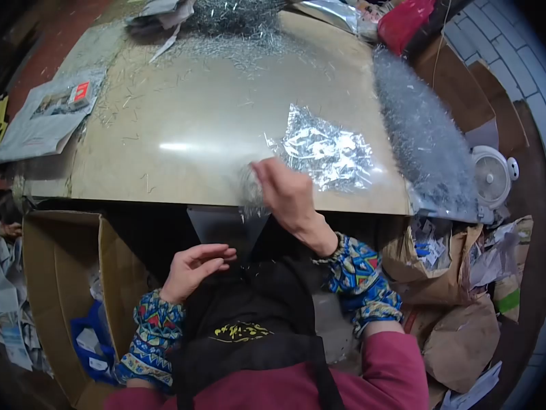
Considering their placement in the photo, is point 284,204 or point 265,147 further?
point 265,147

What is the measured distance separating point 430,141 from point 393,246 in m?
0.344

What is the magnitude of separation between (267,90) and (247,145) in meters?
0.147

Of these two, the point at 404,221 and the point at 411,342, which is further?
the point at 404,221

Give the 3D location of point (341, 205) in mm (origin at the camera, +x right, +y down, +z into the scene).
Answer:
(139, 1, 413)

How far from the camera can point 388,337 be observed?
8.53 inches

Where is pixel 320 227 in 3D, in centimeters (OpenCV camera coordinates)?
(7.2, 3.4, 31.5)

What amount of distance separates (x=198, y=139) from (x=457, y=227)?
1.072 metres

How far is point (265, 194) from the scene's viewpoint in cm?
28.6

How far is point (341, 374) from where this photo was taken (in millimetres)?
192

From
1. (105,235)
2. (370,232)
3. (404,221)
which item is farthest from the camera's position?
(370,232)

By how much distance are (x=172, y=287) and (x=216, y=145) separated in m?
0.257

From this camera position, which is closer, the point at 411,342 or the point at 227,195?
the point at 411,342

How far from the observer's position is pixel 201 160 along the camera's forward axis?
0.347m

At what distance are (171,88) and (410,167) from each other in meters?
0.588

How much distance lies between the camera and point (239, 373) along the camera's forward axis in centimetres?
21.7

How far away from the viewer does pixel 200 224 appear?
360 mm

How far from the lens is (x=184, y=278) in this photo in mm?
296

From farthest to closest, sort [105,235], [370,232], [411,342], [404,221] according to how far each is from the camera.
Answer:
[370,232] > [404,221] > [105,235] > [411,342]

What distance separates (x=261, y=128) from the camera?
38.3cm

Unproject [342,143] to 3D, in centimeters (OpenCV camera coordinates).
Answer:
(14.6, -13.0, 41.1)

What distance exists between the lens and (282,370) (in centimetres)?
21.9

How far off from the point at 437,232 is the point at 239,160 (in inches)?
33.21
